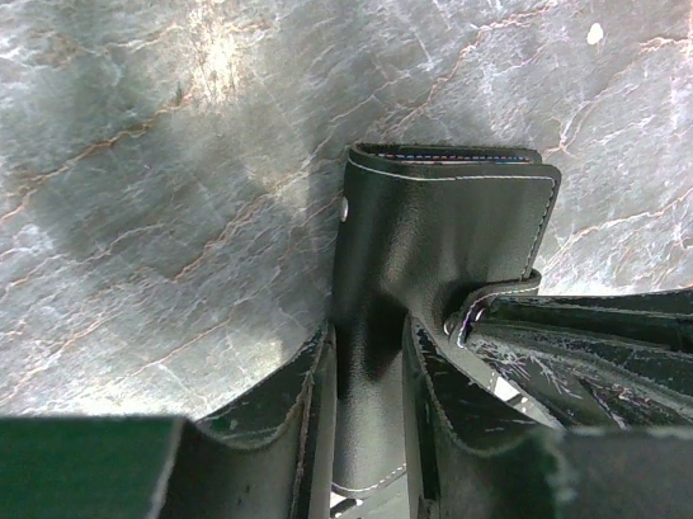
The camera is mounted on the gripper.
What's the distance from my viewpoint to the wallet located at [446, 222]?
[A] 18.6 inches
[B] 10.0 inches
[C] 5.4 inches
C
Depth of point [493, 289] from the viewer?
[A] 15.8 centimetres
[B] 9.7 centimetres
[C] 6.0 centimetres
A
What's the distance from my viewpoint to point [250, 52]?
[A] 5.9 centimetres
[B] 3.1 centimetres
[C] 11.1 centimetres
C
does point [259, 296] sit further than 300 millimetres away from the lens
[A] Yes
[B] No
B
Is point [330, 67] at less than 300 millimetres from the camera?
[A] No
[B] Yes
B
